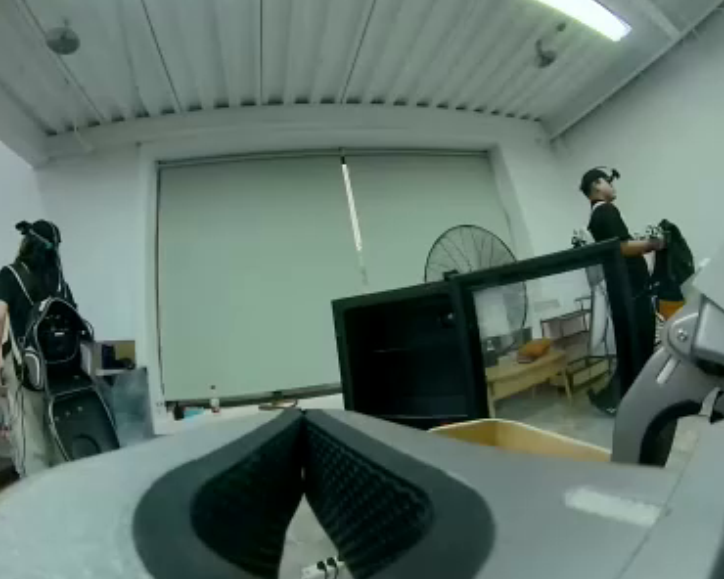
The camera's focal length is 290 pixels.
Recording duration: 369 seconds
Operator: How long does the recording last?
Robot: The recording lasts 369 seconds.
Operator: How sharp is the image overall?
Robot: Slightly soft and grainy
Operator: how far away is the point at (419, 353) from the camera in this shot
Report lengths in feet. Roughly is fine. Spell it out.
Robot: Three feet
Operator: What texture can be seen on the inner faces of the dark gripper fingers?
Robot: They have a fine pattern of small raised or dimpled marks.
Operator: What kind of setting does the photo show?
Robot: It shows an indoor room with white walls and a ribbed white ceiling.
